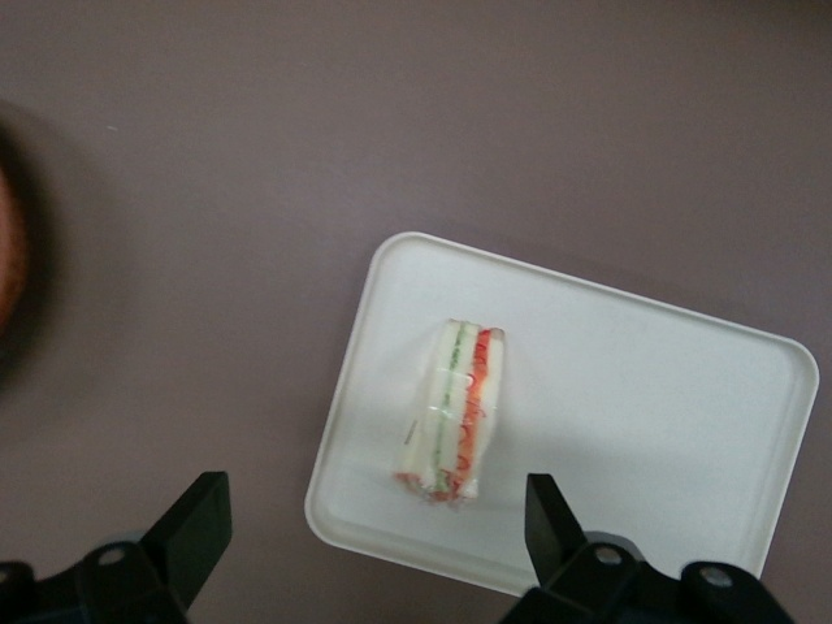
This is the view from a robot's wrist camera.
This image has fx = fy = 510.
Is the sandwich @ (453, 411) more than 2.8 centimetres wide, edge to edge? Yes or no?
Yes.
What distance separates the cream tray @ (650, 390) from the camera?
Maybe 41.6 centimetres.
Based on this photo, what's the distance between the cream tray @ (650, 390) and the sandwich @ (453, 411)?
They're about 18.0 centimetres apart.
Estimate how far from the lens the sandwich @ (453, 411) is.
35.2 centimetres, roughly.
